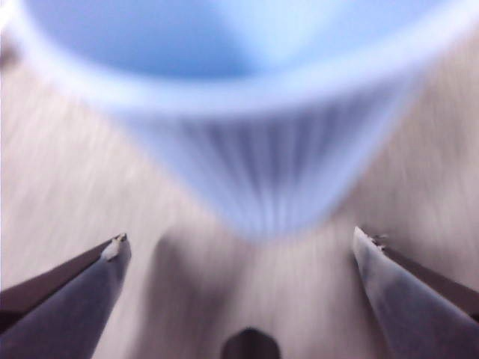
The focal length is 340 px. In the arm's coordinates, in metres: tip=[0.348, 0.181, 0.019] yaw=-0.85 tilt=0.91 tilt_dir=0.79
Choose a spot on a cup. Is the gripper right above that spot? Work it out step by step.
Cup: pixel (254, 143)
Spot straight below the gripper: (245, 243)
Offset right in the picture ~ 0.008 m
Offset up in the picture ~ -0.012 m, after correcting for the viewing angle (in raw pixels, the point is above the landing spot)
Picture right, in the arm's axes = (cos(yaw), sin(yaw)) = (cos(-0.85), sin(-0.85)) = (0.660, -0.751)
Picture up, in the arm's axes = (-sin(yaw), cos(yaw)) = (0.751, 0.660)
Move = offset right * picture right + offset up * picture up = 0.008 * (0.660, -0.751) + (-0.012) * (0.751, 0.660) = (-0.004, -0.014) m
New position = tip + move = (0.348, 0.181) + (-0.004, -0.014) = (0.344, 0.167) m
Length of the move = sqrt((-0.004)**2 + (-0.014)**2) = 0.015 m
Lined up (within 0.02 m)? 0.015 < 0.02, so yes
